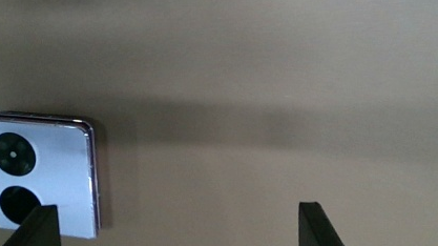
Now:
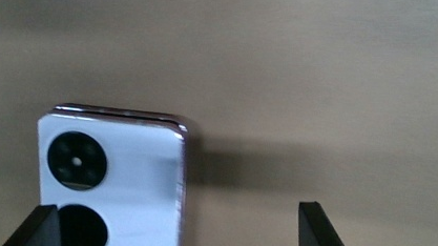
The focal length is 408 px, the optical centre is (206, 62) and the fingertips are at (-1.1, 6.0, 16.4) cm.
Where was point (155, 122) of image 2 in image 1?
[69, 124]
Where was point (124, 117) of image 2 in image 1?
[46, 120]
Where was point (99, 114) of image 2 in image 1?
[28, 118]
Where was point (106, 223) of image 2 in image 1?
[39, 199]
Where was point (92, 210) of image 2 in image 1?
[28, 190]
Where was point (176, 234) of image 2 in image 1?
[93, 205]
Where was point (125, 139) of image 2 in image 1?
[47, 137]
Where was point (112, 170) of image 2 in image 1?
[39, 160]
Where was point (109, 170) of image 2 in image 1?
[37, 160]
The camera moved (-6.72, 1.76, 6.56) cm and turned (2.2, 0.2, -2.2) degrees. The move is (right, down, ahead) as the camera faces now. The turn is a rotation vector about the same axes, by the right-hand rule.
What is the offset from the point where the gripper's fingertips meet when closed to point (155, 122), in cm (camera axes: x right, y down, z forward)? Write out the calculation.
Same point in image 1: (69, 124)
Lens distortion: small
Without the rotation = (69, 124) rotated by (-2.2, -0.2, 2.2) degrees = (64, 135)
Disparity in x = 64 − 155 = -91 px
Pixels from centre = 64 − 206 = -142 px
Depth = (focal length × move right − pixels from centre × move ahead) ÷ disparity = (408 × (-6.72) − (-142) × 6.56) ÷ (-91) = (-2741.76 − (-931.52)) ÷ (-91) = -1810.24 ÷ (-91) = 19.9 cm
Right of the camera = (x − centre x) × depth ÷ focal length = (155 − 206) × 19.9 ÷ 408 = -2.5 cm
Down from the camera = (y − centre y) × depth ÷ focal length = (122 − 62) × 19.9 ÷ 408 = 2.9 cm
From the fingertips = (right, down, depth) − fingertips = (-2.5, 2.9, 19.9) − (-1.1, 6.0, 16.4) = (-1.4, -3.1, 3.5) cm
Between the fingers? no
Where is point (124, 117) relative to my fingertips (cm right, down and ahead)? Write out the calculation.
Same point in image 1: (46, 120)
Lens distortion: small
Without the rotation = (46, 120) rotated by (-2.2, -0.2, 2.2) degrees = (41, 130)
Disparity in x = 41 − 124 = -83 px
Pixels from centre = 41 − 206 = -165 px
Depth = (focal length × move right − pixels from centre × move ahead) ÷ disparity = (408 × (-6.72) − (-165) × 6.56) ÷ (-83) = (-2741.76 − (-1082.4)) ÷ (-83) = -1659.36 ÷ (-83) = 20.0 cm
Right of the camera = (x − centre x) × depth ÷ focal length = (124 − 206) × 20.0 ÷ 408 = -4.0 cm
Down from the camera = (y − centre y) × depth ÷ focal length = (117 − 62) × 20.0 ÷ 408 = 2.7 cm
From the fingertips = (right, down, depth) − fingertips = (-4.0, 2.7, 20.0) − (-1.1, 6.0, 16.4) = (-2.9, -3.3, 3.6) cm
Between the fingers? no
